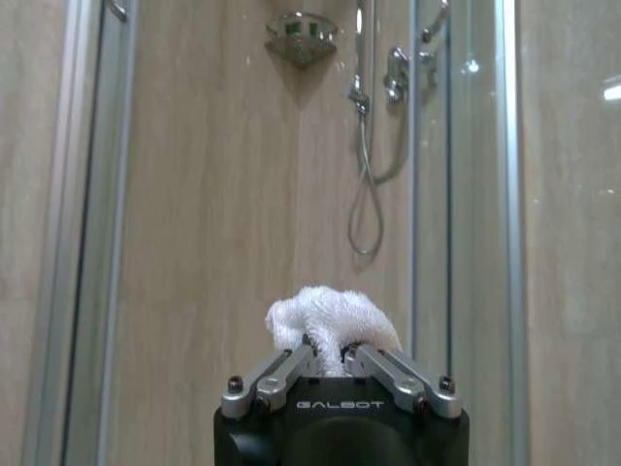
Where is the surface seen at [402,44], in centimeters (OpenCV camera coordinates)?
(31.4, -52.6, 114.8)

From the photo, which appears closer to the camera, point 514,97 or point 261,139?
point 514,97

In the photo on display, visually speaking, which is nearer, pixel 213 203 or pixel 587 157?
pixel 587 157

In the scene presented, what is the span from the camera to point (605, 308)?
720 millimetres

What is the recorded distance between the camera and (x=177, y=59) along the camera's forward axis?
1126 millimetres

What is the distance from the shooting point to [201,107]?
3.862 ft

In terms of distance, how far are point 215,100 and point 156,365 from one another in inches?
29.52

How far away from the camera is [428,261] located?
3.316 feet

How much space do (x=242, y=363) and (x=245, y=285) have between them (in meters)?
0.224

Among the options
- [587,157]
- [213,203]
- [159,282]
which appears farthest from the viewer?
[213,203]

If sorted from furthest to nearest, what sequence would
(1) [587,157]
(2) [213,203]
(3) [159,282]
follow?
(2) [213,203], (3) [159,282], (1) [587,157]

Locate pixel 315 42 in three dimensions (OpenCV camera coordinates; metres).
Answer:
(-0.001, -0.636, 1.373)

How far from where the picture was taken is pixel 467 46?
3.297 ft

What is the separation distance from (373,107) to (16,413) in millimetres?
1279

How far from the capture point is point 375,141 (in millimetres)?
1204

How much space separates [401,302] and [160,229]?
0.829 meters

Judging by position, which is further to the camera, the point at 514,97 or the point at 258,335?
the point at 258,335

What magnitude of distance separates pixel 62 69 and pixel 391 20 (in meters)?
1.071

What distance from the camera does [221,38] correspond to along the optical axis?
1.249m

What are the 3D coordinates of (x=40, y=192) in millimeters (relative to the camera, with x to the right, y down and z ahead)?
(-749, -89, 845)

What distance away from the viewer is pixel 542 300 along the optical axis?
0.795 metres

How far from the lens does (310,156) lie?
56.02 inches

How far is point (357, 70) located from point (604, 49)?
739 millimetres
